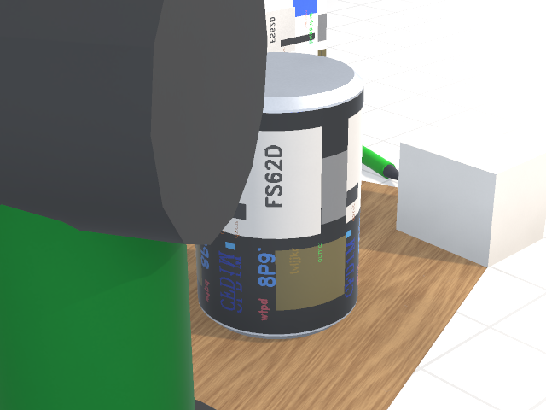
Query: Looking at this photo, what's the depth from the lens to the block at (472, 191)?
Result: 0.477 m
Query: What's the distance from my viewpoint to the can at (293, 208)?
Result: 0.395 m
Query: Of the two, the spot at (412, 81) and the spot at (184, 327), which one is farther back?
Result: the spot at (412, 81)
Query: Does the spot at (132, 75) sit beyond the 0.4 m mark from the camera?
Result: no
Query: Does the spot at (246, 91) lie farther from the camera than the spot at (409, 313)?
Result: no
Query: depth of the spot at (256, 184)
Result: 0.391 m
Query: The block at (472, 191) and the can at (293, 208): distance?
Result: 0.121 m
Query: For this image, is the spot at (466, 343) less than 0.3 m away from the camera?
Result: no
